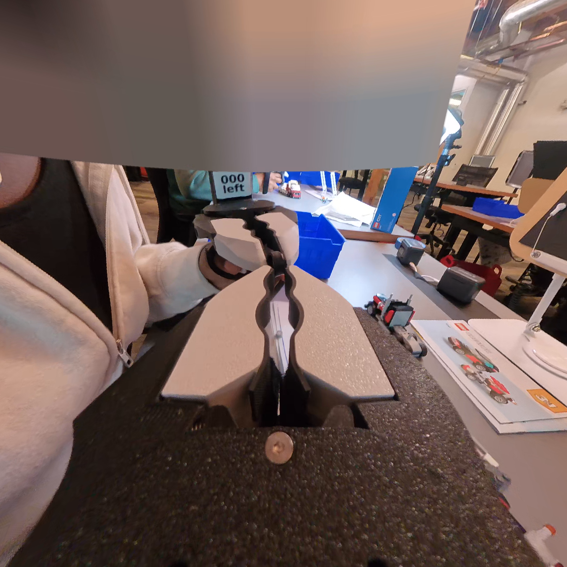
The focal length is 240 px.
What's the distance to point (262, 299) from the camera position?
10.0 cm
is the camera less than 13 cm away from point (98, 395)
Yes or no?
no
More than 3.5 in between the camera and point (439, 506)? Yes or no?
no
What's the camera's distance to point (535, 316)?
45.5 cm
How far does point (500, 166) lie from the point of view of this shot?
442.0 cm
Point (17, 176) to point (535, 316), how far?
74.4 cm
